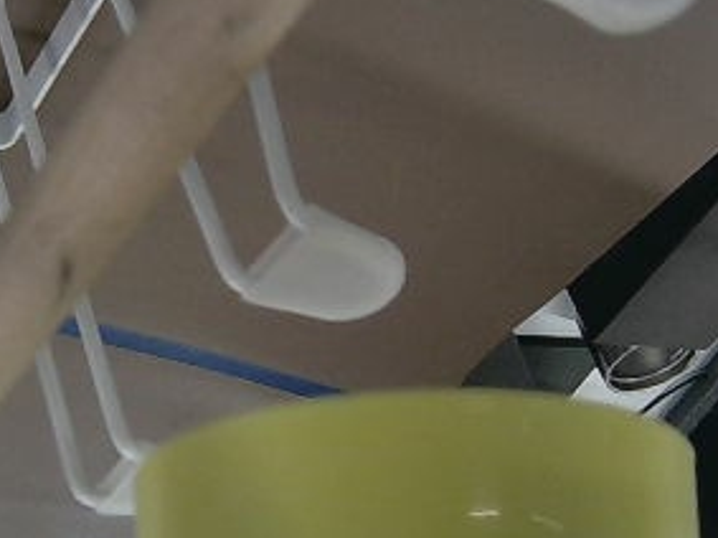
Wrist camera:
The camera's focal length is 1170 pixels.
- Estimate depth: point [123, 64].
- The camera is 12.6 cm from point [123, 64].
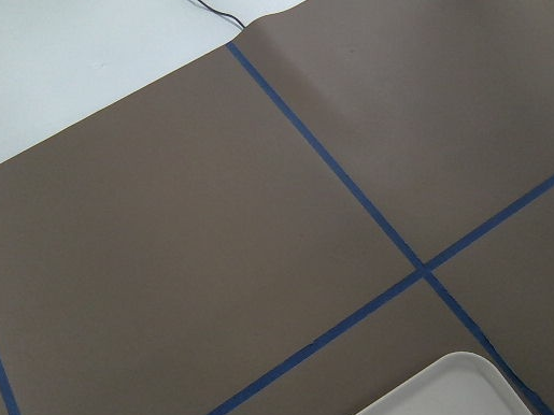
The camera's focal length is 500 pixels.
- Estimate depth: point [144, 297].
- The camera is 51.4 cm from point [144, 297].
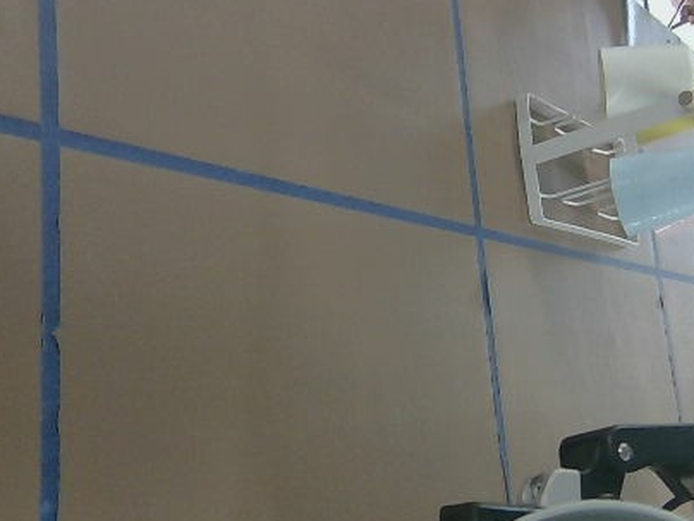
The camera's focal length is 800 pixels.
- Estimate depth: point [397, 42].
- The camera is 67.2 cm from point [397, 42].
